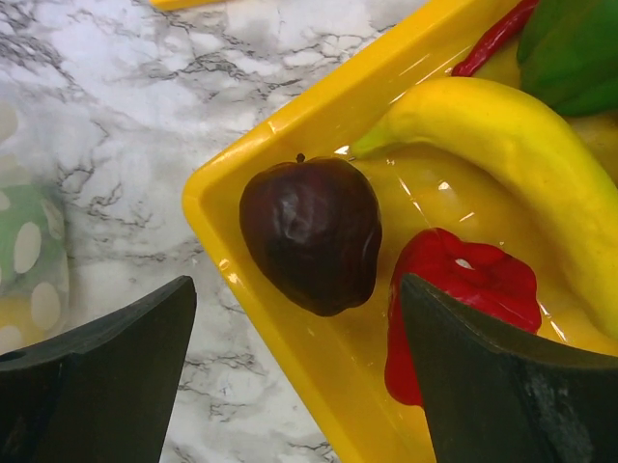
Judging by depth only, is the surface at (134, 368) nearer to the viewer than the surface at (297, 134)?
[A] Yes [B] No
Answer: [A]
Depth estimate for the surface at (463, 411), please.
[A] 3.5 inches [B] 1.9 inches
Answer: [A]
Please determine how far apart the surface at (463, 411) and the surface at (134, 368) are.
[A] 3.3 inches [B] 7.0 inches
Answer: [A]
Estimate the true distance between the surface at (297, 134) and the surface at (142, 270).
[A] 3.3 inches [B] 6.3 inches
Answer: [B]
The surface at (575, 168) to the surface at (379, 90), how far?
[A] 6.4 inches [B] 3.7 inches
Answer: [B]
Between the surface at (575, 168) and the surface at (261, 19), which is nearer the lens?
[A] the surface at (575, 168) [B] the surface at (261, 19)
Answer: [A]
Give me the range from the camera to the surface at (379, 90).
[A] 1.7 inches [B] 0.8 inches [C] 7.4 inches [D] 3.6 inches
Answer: [C]
